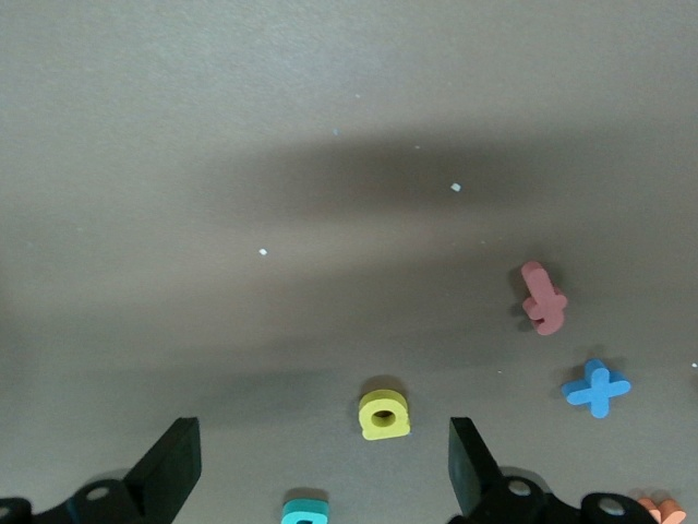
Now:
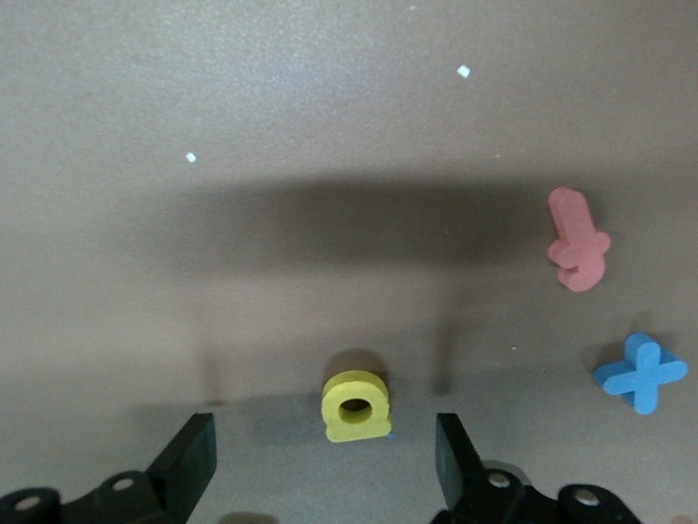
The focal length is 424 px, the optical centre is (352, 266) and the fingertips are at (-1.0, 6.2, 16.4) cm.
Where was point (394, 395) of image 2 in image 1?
[411, 406]
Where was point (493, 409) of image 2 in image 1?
[486, 414]
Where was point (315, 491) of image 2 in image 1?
[355, 472]
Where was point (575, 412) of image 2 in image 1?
[547, 416]
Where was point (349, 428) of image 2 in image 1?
[379, 430]
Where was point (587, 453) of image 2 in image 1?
[558, 445]
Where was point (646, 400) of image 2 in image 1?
[600, 408]
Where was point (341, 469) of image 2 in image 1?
[374, 457]
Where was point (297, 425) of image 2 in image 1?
[341, 426]
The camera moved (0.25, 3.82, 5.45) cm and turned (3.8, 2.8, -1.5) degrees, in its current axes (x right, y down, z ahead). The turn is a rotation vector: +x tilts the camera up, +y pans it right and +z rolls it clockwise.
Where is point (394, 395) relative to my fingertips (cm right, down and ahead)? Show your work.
Match in image 1: (411, 406)
Lens distortion: small
With the camera's turn undone = (411, 406) rotated by (-3.8, -2.8, 1.5) degrees = (387, 438)
Disparity in y = 438 - 395 = 43 px
Pixels from centre = 438 - 266 = 172 px
Depth = (focal length · move down - pixels from centre · move ahead) / disparity = (424 · 3.82 - 172 · 5.45) / 43 = (1619.68 - 937.4) / 43 = 682.28 / 43 = 15.9 cm
Right of the camera = (x - centre x) · depth / focal length = (394 - 352) · 15.9 / 424 = 1.6 cm
Down from the camera = (y - centre y) · depth / focal length = (395 - 266) · 15.9 / 424 = 4.8 cm
Offset = (right, down, depth) - fingertips = (1.6, 4.8, 15.9) - (-1.0, 6.2, 16.4) = (2.6, -1.4, -0.5) cm
Between the fingers? maybe
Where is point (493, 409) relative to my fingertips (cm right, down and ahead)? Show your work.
Match in image 1: (486, 414)
Lens distortion: small
With the camera's turn undone = (486, 414) rotated by (-3.8, -2.8, 1.5) degrees = (462, 447)
Disparity in y = 447 - 409 = 38 px
Pixels from centre = 447 - 266 = 181 px
Depth = (focal length · move down - pixels from centre · move ahead) / disparity = (424 · 3.82 - 181 · 5.45) / 38 = (1619.68 - 986.45) / 38 = 633.23 / 38 = 16.7 cm
Right of the camera = (x - centre x) · depth / focal length = (493 - 352) · 16.7 / 424 = 5.6 cm
Down from the camera = (y - centre y) · depth / focal length = (409 - 266) · 16.7 / 424 = 5.6 cm
Offset = (right, down, depth) - fingertips = (5.6, 5.6, 16.7) - (-1.0, 6.2, 16.4) = (6.6, -0.6, 0.3) cm
Between the fingers? no
